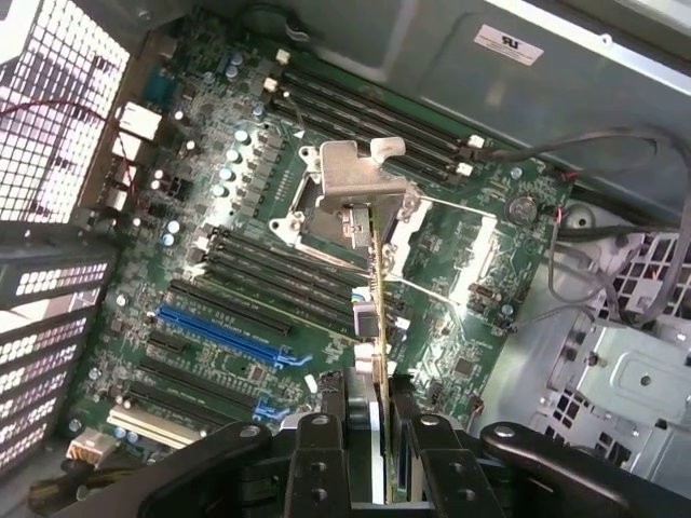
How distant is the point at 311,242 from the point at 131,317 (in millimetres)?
142

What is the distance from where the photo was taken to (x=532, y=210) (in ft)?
1.00

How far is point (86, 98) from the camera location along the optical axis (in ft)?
0.77

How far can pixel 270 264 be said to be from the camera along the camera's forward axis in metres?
0.30

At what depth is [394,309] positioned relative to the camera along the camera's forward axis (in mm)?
306

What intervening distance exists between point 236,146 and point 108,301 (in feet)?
0.48

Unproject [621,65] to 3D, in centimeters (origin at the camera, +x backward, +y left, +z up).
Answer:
(-16.1, -10.6, 7.6)

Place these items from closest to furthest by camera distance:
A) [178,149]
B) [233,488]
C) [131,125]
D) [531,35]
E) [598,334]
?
[233,488]
[531,35]
[598,334]
[131,125]
[178,149]

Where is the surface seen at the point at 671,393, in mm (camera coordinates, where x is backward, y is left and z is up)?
(-242, -188, -74)

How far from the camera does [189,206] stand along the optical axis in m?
0.30

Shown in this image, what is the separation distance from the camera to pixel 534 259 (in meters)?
0.31

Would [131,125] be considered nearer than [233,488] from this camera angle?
No

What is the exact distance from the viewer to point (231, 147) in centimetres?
29.9

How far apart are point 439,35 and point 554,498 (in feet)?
0.67

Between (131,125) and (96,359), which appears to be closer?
(131,125)

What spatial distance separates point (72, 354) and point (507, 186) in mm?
331

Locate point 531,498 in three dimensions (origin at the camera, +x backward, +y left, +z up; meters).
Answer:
(-0.094, -0.042, -0.052)

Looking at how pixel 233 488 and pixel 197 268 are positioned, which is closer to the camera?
pixel 233 488

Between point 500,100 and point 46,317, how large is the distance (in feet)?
0.97

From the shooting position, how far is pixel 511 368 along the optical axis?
1.093 ft

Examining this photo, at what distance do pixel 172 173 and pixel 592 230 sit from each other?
31.6 cm

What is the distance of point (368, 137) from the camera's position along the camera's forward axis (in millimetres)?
300

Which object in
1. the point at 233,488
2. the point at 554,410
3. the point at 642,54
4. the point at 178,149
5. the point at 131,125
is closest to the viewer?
the point at 233,488
